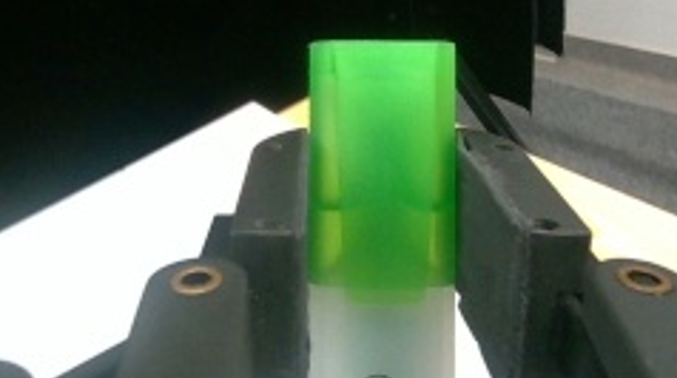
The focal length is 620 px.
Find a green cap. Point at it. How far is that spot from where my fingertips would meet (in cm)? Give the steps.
Where the fingertips would meet: at (374, 194), depth ≈ 11.2 cm
Green cap: at (382, 83), depth ≈ 9.4 cm
Ahead = object depth - fingertip depth = 9.4 - 11.2 = -1.8 cm
Right of the fingertips ≈ 0.0 cm
Down from the fingertips ≈ -1.8 cm
Straight-line distance = √(ahead² + right² + down²) = √((-1.8)² + 0.0² + (-1.8)²) = 2.5 cm
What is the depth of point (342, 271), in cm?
9.5
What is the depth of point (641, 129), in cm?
147.3
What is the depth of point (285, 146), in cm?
9.7
